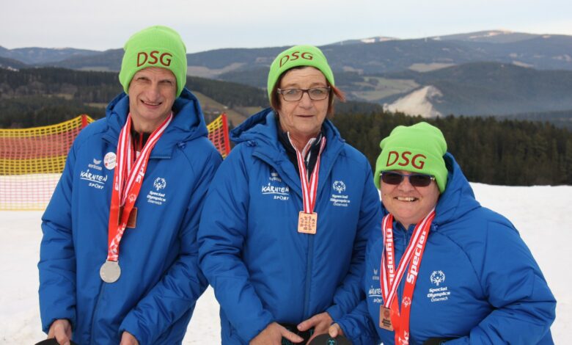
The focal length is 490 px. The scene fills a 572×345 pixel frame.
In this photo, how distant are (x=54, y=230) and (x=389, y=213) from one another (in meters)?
1.77

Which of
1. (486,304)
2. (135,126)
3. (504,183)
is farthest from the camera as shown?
(504,183)

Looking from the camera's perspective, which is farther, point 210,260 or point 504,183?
point 504,183

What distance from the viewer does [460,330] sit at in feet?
7.26

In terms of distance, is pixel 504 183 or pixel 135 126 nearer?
pixel 135 126

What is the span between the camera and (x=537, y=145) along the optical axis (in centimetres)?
4653

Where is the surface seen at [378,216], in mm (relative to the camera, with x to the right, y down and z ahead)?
(528, 250, 2787)

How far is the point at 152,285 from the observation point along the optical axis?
258 centimetres

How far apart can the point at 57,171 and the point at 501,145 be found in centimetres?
4339

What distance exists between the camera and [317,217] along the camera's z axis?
246 cm

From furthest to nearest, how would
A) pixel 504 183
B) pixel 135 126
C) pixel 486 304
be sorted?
pixel 504 183
pixel 135 126
pixel 486 304

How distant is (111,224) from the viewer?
246cm

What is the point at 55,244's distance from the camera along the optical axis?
257cm

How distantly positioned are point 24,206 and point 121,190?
32.2 feet

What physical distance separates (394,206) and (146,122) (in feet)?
4.50

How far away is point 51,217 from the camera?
2.59 metres

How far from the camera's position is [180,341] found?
9.38 feet

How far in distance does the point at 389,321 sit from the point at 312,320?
0.38m

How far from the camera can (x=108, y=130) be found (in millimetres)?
2598

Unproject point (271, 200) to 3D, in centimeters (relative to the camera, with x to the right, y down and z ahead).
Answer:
(-7, 14, 246)

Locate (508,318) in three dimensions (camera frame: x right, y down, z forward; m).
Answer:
(0.95, 0.62, 2.06)

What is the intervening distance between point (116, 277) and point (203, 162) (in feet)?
2.42
